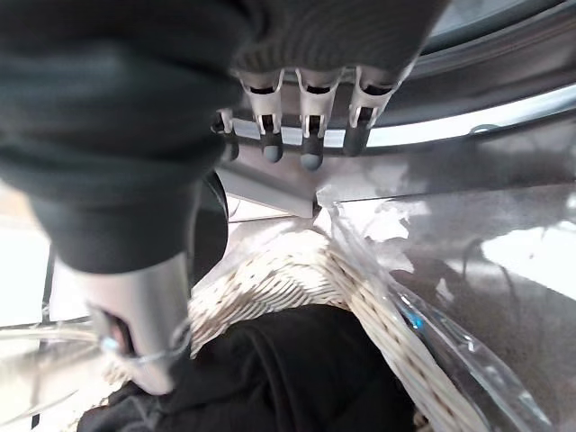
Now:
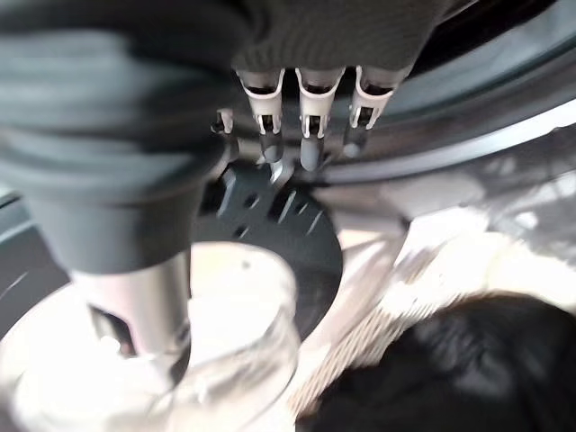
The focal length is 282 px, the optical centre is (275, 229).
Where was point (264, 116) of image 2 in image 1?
on the gripper
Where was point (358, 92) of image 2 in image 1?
on the gripper
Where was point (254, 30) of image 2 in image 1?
on the gripper
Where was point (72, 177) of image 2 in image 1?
moved
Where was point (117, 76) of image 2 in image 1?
on the gripper
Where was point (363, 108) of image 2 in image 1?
on the gripper
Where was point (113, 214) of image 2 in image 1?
on the gripper
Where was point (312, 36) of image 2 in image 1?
on the gripper
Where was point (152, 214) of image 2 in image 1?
on the gripper
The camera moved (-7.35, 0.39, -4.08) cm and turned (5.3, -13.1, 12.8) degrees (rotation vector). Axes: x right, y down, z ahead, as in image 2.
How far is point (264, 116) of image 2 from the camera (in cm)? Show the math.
Match in image 1: it moves with the camera, so can't triangulate
Depth ≈ 14.7 cm
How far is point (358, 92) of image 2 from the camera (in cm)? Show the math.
Match in image 1: it moves with the camera, so can't triangulate
Depth ≈ 12.4 cm
